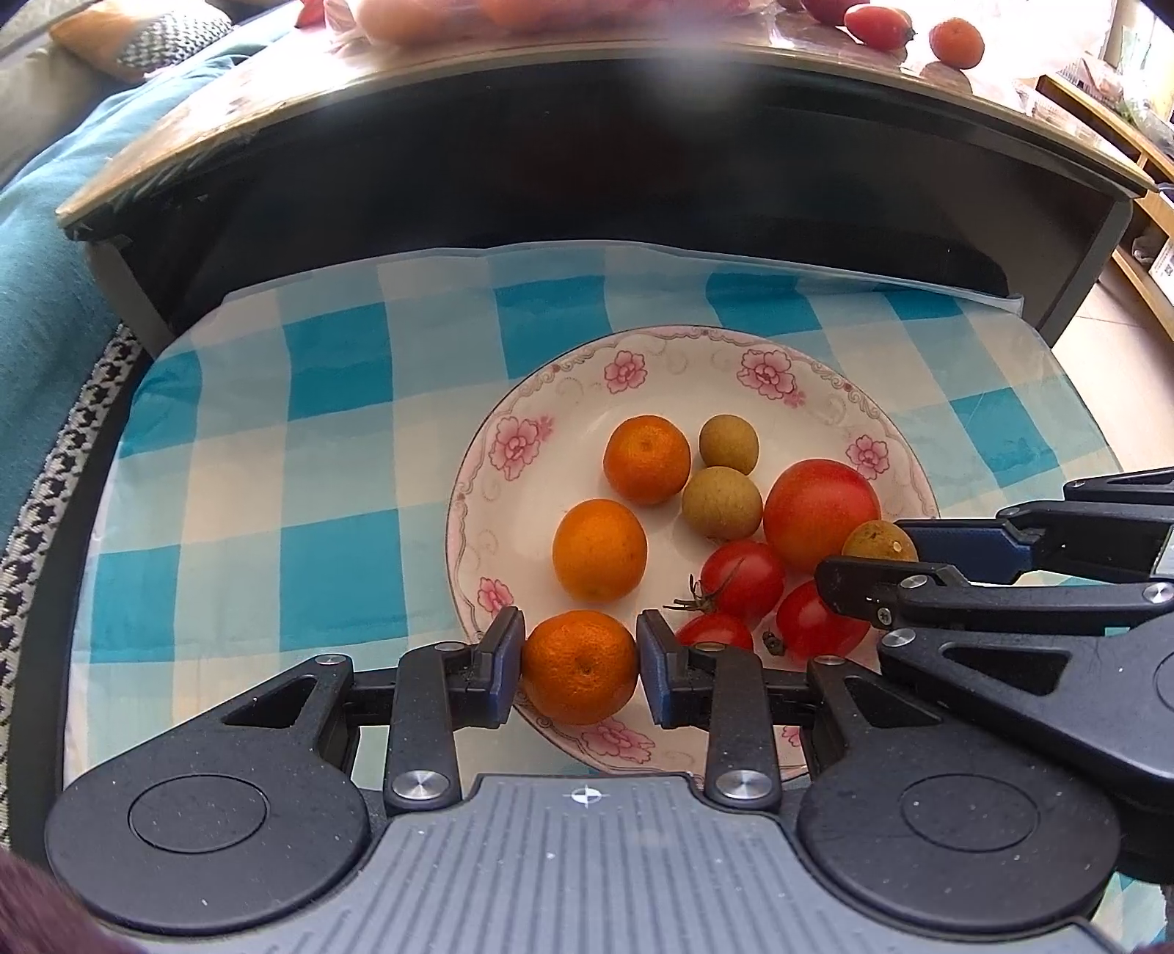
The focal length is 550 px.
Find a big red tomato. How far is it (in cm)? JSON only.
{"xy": [821, 514], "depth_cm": 17.5}
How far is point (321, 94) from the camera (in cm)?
14.6
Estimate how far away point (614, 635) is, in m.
0.141
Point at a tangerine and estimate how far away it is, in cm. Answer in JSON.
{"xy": [579, 666], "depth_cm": 13.6}
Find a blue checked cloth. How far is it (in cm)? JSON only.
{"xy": [330, 456], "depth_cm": 23.6}
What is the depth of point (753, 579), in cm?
18.0
